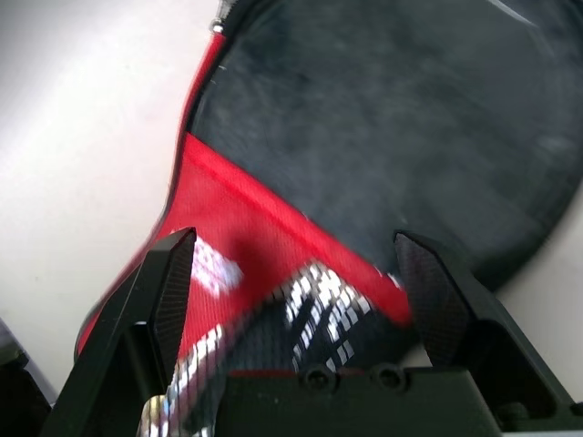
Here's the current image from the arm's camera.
1. At what distance from the camera does pixel (365, 16) appear? In inches, please. Return JSON.
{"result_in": 6.7}
2. Work out how far pixel (379, 225) is from the camera's viewpoint. In inches, please. Return JSON.
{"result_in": 6.2}
3. How far back from the lens is pixel (460, 309)? In inches, please. Return JSON.
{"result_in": 3.4}
